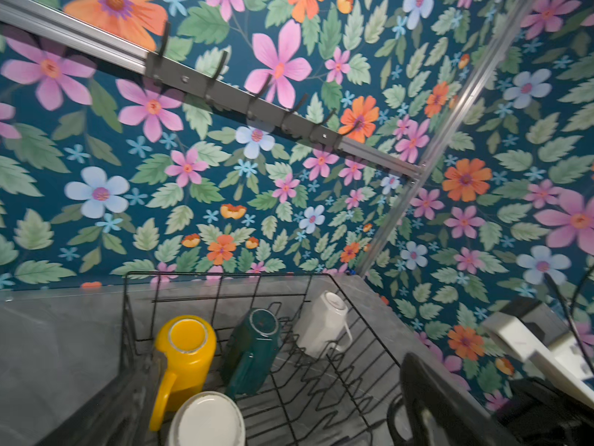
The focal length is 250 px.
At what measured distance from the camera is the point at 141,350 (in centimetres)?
40.1

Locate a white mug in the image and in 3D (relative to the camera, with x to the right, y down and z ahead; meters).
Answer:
[323,324], at (0.050, 0.184, 0.485)

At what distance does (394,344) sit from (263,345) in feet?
1.622

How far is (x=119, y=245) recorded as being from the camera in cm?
46.6

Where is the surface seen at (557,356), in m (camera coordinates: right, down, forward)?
(0.214, 0.102, 0.220)

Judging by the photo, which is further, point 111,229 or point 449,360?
point 449,360

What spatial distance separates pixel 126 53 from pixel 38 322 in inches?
16.02

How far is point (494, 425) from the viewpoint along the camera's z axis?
63mm

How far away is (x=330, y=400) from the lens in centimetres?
48.1

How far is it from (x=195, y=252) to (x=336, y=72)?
0.481 m

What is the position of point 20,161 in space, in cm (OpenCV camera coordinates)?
(-40.0, -8.4, 33.3)

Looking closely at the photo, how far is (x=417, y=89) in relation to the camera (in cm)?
67.6

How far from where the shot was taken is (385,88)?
2.023 feet

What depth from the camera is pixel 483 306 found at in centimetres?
72.4

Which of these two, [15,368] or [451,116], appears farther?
[451,116]

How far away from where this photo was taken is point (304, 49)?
468 millimetres

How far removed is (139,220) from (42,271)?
0.586ft

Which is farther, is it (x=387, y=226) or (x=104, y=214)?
(x=387, y=226)
